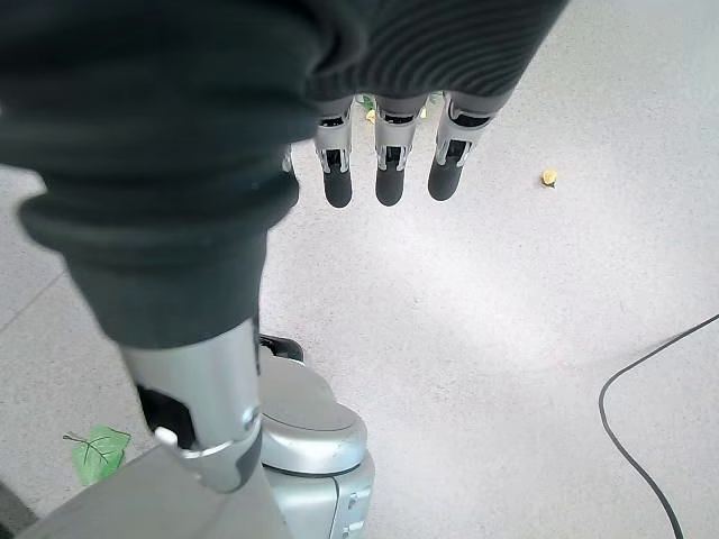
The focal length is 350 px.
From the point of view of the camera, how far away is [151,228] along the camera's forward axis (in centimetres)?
5.1

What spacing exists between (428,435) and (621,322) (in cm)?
38.6

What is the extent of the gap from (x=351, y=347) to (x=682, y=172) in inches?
27.74

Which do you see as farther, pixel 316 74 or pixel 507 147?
pixel 507 147

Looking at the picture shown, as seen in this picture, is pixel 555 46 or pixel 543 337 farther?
pixel 555 46

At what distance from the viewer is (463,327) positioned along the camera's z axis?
0.581 m

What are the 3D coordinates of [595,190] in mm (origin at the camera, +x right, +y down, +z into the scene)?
(455, -173, 639)

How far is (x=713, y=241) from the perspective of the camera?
644mm

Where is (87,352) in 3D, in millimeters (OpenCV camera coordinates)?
(-377, 97, 524)

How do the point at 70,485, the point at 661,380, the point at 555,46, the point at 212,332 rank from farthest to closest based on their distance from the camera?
the point at 555,46
the point at 661,380
the point at 70,485
the point at 212,332

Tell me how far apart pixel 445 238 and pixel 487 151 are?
0.183m

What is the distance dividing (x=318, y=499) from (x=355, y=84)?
7.64 inches

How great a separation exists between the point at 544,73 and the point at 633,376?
1.858 feet

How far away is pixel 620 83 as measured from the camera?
67.9cm

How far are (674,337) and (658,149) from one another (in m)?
0.349

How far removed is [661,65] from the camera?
2.280ft

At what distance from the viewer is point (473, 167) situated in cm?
62.9

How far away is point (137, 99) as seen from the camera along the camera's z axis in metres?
0.044

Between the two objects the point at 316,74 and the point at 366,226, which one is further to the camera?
the point at 366,226

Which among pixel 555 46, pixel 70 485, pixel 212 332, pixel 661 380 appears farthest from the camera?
pixel 555 46

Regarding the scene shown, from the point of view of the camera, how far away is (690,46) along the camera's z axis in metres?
0.713

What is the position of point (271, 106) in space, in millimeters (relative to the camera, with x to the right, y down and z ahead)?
(-10, -26, 52)

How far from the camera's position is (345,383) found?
1.791 feet
